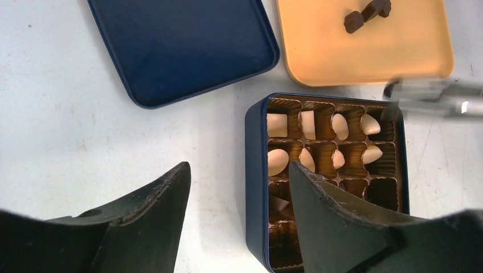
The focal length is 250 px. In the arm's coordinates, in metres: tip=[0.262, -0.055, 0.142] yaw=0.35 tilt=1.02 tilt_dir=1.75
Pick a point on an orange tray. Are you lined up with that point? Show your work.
Orange tray: pixel (400, 45)
Going straight down, the gripper lands at: (207, 165)
Error right in the image ~ 0.299 m
Error up in the image ~ 0.188 m
Image right, in the arm's axes = (cos(yaw), sin(yaw)) = (cos(0.35), sin(0.35)) = (0.939, 0.343)
Image up, in the arm's axes = (-sin(yaw), cos(yaw)) = (-0.343, 0.939)
Move = error right * image right + error up * image up = 0.299 * (0.939, 0.343) + 0.188 * (-0.343, 0.939) = (0.216, 0.279) m
Target = tip + move = (0.262, -0.055) + (0.216, 0.279) = (0.478, 0.224) m
Length of the move = sqrt(0.216**2 + 0.279**2) = 0.353 m
Lined up (within 0.02 m)? 0.353 >= 0.02, so no
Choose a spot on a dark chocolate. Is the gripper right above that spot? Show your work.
Dark chocolate: pixel (354, 20)
Going straight down, the gripper lands at: (207, 165)
Error right in the image ~ 0.199 m
Error up in the image ~ 0.203 m
Image right, in the arm's axes = (cos(yaw), sin(yaw)) = (cos(0.35), sin(0.35)) = (0.939, 0.343)
Image up, in the arm's axes = (-sin(yaw), cos(yaw)) = (-0.343, 0.939)
Move = error right * image right + error up * image up = 0.199 * (0.939, 0.343) + 0.203 * (-0.343, 0.939) = (0.117, 0.259) m
Target = tip + move = (0.262, -0.055) + (0.117, 0.259) = (0.379, 0.204) m
Length of the move = sqrt(0.117**2 + 0.259**2) = 0.284 m
Lined up (within 0.02 m)? 0.284 >= 0.02, so no
